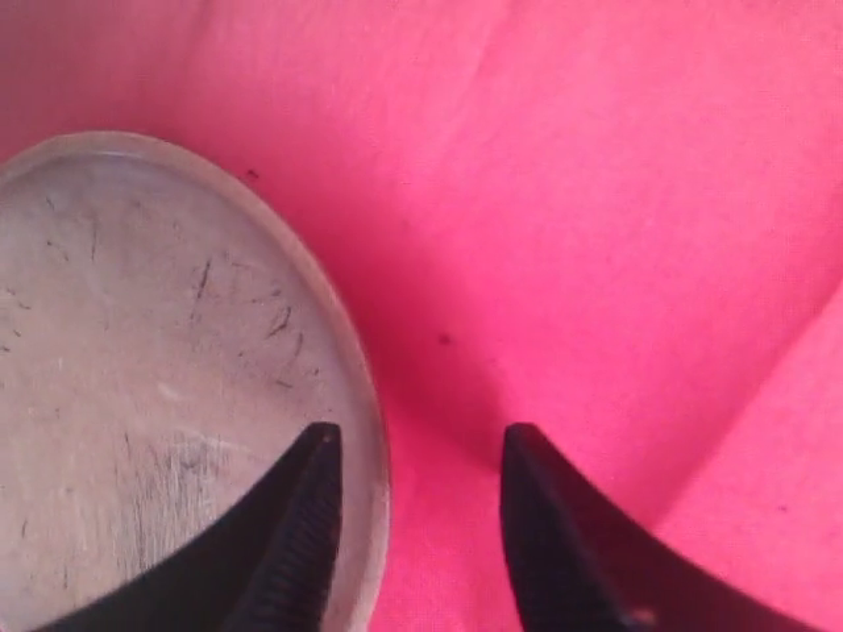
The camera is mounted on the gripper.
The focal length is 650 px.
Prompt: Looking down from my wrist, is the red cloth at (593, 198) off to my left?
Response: No.

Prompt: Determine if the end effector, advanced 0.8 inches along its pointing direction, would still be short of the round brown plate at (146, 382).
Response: Yes.

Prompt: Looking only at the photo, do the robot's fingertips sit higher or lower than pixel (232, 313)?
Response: Lower.

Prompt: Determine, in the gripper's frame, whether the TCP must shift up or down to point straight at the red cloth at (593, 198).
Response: Up.

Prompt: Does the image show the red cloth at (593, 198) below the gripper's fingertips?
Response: No.

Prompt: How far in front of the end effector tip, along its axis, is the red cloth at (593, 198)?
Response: 0.7 inches.

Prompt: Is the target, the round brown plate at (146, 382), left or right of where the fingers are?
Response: Left.

